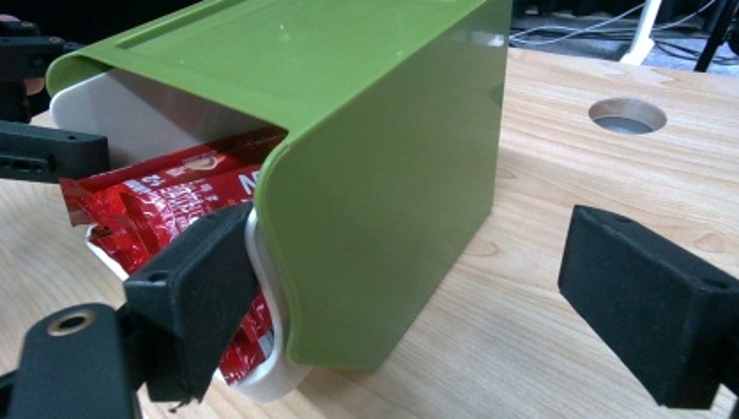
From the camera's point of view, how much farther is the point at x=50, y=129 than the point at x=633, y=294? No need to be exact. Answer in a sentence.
The front-to-back separation from the point at x=633, y=294 back to the point at x=50, y=129 is 84 millimetres.
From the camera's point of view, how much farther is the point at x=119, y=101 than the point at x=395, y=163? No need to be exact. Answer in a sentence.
The front-to-back separation from the point at x=395, y=163 back to the point at x=119, y=101 is 46 millimetres.
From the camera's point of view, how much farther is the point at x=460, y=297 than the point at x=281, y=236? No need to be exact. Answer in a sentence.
The front-to-back separation from the point at x=281, y=236 back to the point at x=460, y=297 is 105 millimetres.
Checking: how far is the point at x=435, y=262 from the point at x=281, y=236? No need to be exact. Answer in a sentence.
The straight-line distance between the point at x=435, y=262 and the point at x=281, y=236 is 109 millimetres.
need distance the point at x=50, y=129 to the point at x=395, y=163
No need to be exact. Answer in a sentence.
From the point at x=50, y=129 to the point at x=395, y=163 it is 144 millimetres.
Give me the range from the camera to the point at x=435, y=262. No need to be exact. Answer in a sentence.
In camera coordinates, the point at x=435, y=262 has a depth of 185 millimetres.
